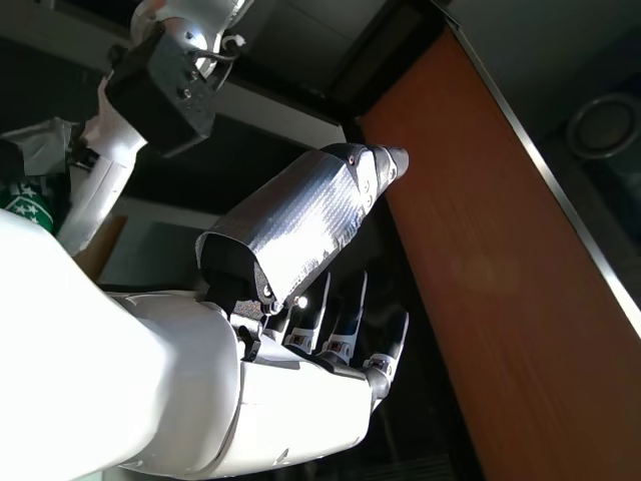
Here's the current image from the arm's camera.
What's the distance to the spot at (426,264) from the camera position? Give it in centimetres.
68.7 centimetres
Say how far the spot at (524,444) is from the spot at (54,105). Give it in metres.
2.515 metres
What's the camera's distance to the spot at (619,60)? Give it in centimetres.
247.0 centimetres
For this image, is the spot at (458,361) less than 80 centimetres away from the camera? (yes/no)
Yes
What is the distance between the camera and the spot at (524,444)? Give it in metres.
0.513 metres
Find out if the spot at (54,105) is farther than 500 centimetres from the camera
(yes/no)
No
